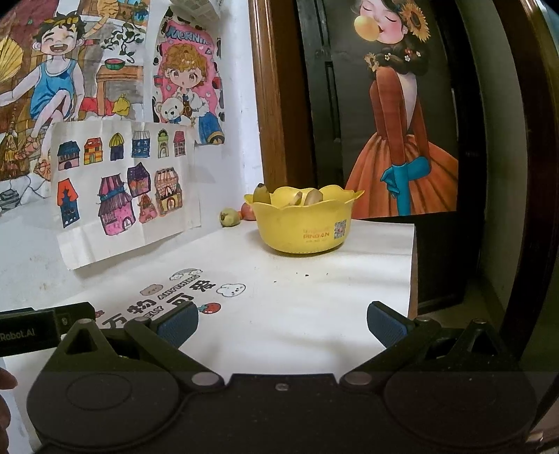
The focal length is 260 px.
Out of point x=493, y=176 and point x=99, y=258, which is closer in? Answer in a sentence.
That's point x=99, y=258.

Between point x=223, y=57 and point x=506, y=250, which is at greater depth? Answer in a sentence.
The farther one is point x=506, y=250.

Measure how far point x=493, y=176 and point x=506, y=250 are from each other. Answer in centimetres. Tell me briefly.
Around 44.4 cm.

Range to point x=425, y=50? Answer in centimetres. Answer in a sentence.
That's 80.6 cm.

what depth is point x=333, y=129 at
Answer in centimetres. Tell me briefly.
Close to 89.3 cm.

Depth estimate for point x=405, y=153, please. Answer in centimetres. Tell me briefly.
Around 93.6 cm.

If I drew a straight line from point x=333, y=129 to point x=425, y=50, how long would it be? Answer in centimetres. Tell me briefly.
Roughly 64.2 cm in a straight line.

